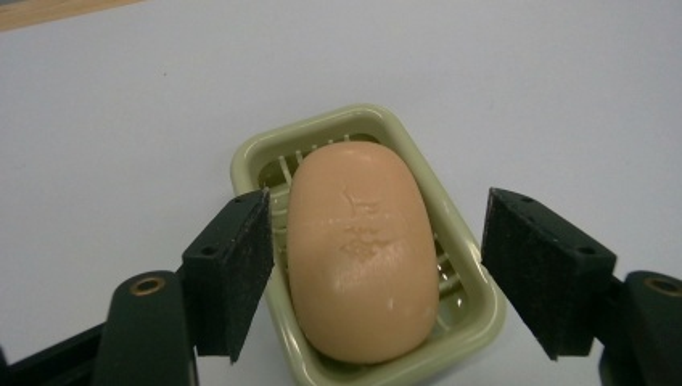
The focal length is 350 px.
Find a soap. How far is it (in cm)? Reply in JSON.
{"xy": [362, 248], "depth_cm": 11.7}
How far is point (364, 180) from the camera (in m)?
0.131
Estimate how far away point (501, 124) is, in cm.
20.8
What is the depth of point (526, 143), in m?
0.201
